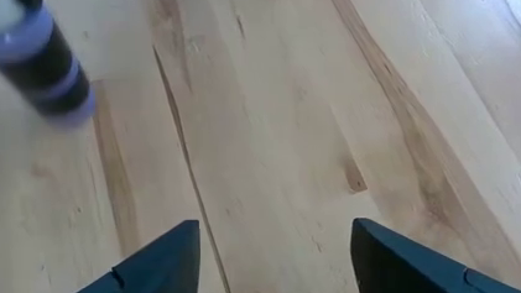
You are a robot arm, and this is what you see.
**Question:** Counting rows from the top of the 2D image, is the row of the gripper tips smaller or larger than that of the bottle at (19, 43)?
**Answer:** Larger.

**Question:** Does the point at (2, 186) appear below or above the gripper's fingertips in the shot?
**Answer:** Above.

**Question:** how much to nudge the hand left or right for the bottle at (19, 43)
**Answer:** Left by 0.096 m.

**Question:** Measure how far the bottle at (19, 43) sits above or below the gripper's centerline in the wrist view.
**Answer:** Up by 0.048 m.

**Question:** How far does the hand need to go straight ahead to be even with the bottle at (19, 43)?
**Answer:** 0.063 m.

